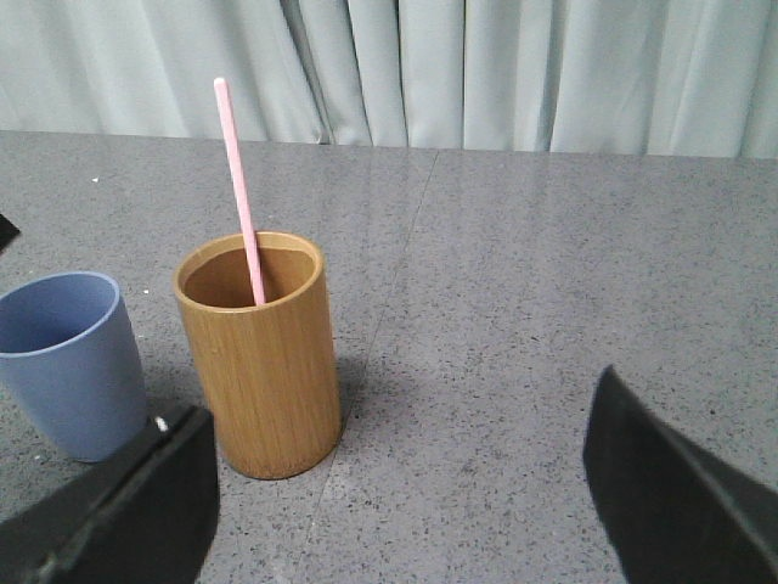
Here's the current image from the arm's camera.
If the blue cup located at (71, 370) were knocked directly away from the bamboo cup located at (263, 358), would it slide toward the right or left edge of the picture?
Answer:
left
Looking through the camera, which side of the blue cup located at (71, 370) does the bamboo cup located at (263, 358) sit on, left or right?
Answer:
right
